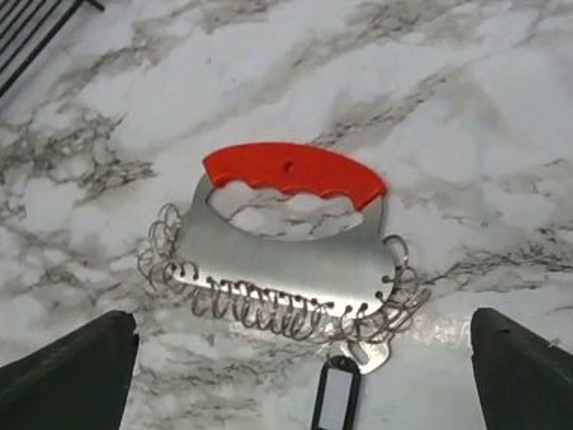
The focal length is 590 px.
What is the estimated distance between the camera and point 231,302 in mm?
339

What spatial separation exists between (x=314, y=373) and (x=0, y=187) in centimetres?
30.5

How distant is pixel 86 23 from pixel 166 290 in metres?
0.231

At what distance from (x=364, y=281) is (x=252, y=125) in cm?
12.3

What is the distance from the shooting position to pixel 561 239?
10.24 inches

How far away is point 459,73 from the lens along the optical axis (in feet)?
1.002

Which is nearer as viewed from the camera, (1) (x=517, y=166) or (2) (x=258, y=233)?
(1) (x=517, y=166)

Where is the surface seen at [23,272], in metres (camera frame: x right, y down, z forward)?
(-0.188, 0.041, 0.432)

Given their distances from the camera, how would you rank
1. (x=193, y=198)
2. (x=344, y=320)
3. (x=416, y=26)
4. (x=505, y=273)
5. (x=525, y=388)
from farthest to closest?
1. (x=193, y=198)
2. (x=416, y=26)
3. (x=344, y=320)
4. (x=505, y=273)
5. (x=525, y=388)

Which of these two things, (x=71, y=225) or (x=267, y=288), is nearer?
(x=267, y=288)

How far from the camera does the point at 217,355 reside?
0.335 meters

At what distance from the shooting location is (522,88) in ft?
0.941

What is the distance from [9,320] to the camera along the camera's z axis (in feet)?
1.400

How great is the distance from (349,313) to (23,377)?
21.6 centimetres

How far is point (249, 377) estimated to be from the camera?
1.053 ft

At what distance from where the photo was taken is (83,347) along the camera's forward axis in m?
0.119

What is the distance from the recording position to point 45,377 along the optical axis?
10.3cm

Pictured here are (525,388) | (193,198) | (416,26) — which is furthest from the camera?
(193,198)

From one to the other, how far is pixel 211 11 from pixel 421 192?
0.201 metres

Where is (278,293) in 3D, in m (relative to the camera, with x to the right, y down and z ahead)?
(-0.004, 0.043, 0.325)

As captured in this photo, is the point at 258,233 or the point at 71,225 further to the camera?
the point at 71,225

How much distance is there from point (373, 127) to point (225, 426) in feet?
0.596

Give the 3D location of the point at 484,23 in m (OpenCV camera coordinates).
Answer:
(0.103, -0.099, 0.305)
